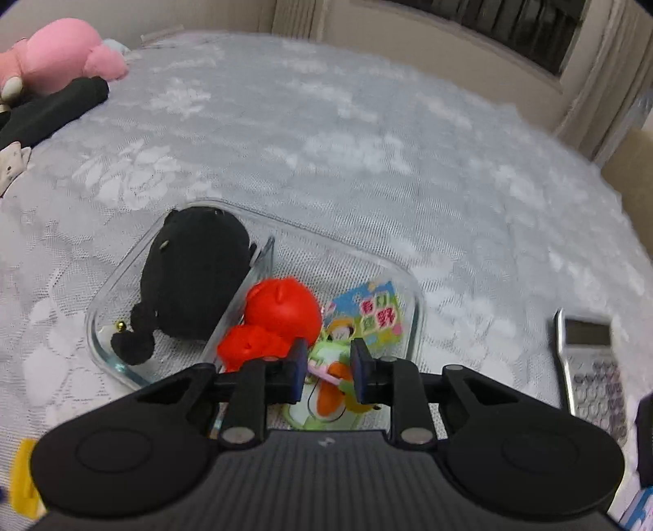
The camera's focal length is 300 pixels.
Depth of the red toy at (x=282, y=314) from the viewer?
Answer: About 16 cm.
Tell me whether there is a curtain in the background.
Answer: Yes, there is.
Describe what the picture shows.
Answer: A black gripper is positioned in front of a clear container holding a black item, a red toy and colourful pieces, on a surface covered with pale floral fabric, with a calculator off to the right.
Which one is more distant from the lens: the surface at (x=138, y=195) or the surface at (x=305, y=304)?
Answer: The surface at (x=138, y=195).
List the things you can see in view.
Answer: A clear divided container, a black soft item, a red toy, colourful cards, a calculator, a pink plush item, a yellow object, curtains and a black gripper are in view.
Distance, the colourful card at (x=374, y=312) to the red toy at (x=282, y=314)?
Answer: About 5 cm.
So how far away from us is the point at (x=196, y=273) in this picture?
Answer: About 16 cm.
